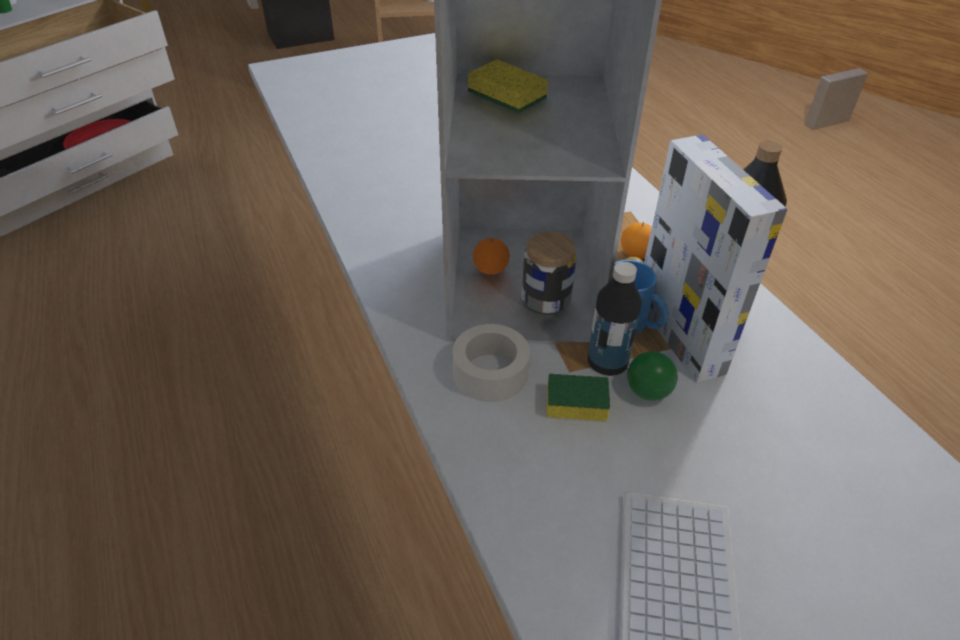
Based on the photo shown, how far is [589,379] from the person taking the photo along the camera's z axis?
1.018 m

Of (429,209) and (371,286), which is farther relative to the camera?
(429,209)

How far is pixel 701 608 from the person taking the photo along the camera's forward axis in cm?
79.8

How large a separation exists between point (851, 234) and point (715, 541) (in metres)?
1.834

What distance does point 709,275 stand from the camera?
96.2cm

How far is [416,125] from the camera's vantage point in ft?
5.303

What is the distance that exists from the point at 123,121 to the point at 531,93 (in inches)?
81.62

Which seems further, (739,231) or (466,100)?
(466,100)

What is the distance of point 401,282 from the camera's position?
1221 millimetres

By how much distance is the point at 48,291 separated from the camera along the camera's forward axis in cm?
210.4

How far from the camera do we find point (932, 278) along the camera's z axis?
217.2 cm

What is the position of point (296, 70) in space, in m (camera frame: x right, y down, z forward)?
(-0.470, -0.640, 1.819)

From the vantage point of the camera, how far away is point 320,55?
1885mm

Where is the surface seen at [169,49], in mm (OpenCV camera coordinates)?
(-1465, -1277, 3348)

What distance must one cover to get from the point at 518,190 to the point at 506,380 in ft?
1.350

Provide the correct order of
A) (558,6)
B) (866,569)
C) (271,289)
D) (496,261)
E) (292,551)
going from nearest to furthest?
(866,569) → (558,6) → (496,261) → (292,551) → (271,289)

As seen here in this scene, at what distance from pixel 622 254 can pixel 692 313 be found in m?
0.281
